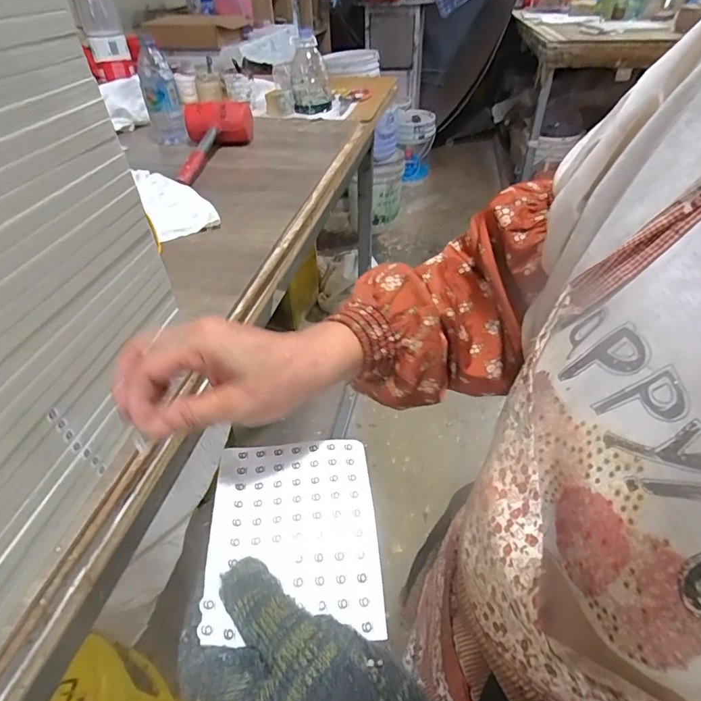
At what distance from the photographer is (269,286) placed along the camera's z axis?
59.0cm

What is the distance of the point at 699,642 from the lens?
145mm

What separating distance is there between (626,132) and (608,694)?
0.774 feet

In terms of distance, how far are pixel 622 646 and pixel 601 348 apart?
11.5 cm

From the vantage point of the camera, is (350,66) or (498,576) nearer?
(498,576)

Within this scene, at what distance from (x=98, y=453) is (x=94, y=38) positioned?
1.088m

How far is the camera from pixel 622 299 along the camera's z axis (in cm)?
19.7

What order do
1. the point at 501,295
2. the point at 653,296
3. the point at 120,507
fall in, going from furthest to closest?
1. the point at 120,507
2. the point at 501,295
3. the point at 653,296

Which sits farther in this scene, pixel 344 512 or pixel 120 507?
pixel 120 507

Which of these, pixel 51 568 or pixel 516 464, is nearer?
pixel 516 464

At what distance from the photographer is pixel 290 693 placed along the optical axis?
0.181 metres

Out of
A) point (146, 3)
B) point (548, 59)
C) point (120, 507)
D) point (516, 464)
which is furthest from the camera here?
point (146, 3)

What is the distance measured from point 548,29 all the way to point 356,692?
2.564m

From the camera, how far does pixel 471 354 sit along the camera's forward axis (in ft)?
1.084

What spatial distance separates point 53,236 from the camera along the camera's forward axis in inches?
10.81

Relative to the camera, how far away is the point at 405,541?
1160mm

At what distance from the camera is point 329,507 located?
27.6 centimetres

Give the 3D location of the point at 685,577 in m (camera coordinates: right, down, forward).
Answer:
(0.114, 0.077, 0.154)

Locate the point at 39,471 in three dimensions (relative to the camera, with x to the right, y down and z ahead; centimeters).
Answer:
(-20.1, 7.8, 28.7)

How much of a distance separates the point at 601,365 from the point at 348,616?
0.181m

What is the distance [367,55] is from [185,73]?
139.4 centimetres

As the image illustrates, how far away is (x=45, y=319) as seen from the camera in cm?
27.6

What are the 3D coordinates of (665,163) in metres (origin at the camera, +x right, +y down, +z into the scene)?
(0.139, -0.083, 0.198)
